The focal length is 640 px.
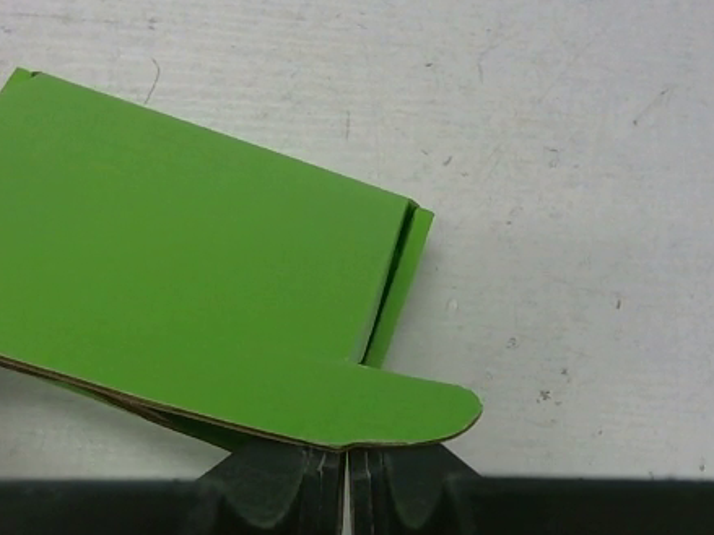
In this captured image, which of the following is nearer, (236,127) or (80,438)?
(80,438)

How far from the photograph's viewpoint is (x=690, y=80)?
0.235 m

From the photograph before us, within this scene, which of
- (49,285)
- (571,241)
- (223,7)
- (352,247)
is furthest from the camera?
(223,7)

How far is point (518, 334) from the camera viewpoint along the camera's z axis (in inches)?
7.78

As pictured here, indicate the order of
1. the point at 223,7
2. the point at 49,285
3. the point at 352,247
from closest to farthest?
the point at 49,285 < the point at 352,247 < the point at 223,7

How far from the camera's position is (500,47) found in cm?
23.3

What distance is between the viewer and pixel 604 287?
205mm

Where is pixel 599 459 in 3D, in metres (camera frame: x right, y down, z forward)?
(0.071, 0.056, 0.186)

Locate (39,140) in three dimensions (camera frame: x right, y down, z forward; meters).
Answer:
(-0.083, -0.033, 0.166)

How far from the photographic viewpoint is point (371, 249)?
6.59 inches

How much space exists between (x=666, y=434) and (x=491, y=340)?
0.058m

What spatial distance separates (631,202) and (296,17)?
134 millimetres

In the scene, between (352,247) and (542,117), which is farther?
(542,117)

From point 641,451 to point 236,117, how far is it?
16.5 cm

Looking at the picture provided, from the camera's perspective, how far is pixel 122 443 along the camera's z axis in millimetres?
179

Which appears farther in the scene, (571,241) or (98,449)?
(571,241)

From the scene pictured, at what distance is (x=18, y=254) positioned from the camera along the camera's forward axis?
0.135m

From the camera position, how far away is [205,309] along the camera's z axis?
0.449 ft

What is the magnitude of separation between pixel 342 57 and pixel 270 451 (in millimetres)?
164

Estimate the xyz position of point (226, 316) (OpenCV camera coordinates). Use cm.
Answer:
(-2.8, 1.0, 13.7)

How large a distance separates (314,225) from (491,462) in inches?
3.35

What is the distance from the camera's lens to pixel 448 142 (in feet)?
0.718

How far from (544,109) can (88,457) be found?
18.4 cm
